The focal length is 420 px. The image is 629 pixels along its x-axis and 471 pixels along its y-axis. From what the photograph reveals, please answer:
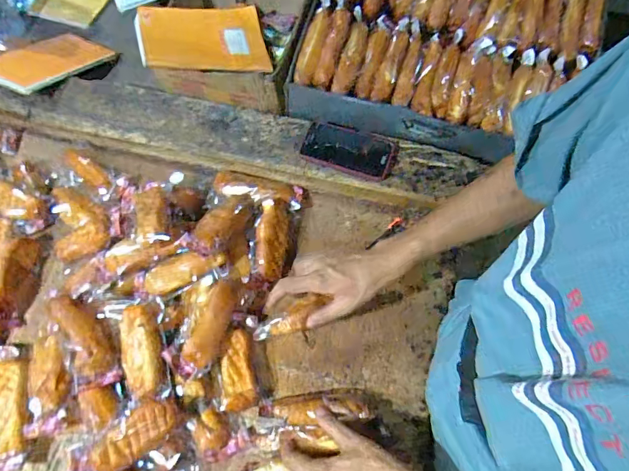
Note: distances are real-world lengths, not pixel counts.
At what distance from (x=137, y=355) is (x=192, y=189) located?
29.7cm

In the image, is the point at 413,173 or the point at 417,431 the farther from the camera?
the point at 413,173

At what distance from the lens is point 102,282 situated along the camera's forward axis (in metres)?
0.63

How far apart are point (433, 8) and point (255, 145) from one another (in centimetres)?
37.0

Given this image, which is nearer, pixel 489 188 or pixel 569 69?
pixel 489 188

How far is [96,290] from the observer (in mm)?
630

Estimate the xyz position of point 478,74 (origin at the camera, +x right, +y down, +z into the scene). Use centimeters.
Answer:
(25.8, -25.4, 65.5)

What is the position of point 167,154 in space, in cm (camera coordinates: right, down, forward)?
(-26.6, -14.7, 75.7)

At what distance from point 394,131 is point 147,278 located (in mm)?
456

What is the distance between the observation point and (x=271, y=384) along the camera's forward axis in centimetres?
60.5

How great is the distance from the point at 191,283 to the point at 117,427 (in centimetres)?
20.8

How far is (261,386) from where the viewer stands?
0.60 m

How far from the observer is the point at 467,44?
67.4 cm

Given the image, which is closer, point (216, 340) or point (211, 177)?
point (216, 340)

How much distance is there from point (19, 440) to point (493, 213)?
2.253 ft

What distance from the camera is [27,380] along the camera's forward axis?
0.58m

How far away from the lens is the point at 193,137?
2.361 ft

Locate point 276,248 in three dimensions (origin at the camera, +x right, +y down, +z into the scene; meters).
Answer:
(-0.061, 0.020, 0.657)

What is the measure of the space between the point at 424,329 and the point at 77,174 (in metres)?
0.67

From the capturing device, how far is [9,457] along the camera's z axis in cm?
55.8

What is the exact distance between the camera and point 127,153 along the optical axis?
0.79m

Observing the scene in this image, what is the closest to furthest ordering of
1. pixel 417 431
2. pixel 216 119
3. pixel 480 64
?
pixel 417 431, pixel 480 64, pixel 216 119

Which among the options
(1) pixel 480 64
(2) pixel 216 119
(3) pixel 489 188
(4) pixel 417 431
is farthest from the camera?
(2) pixel 216 119
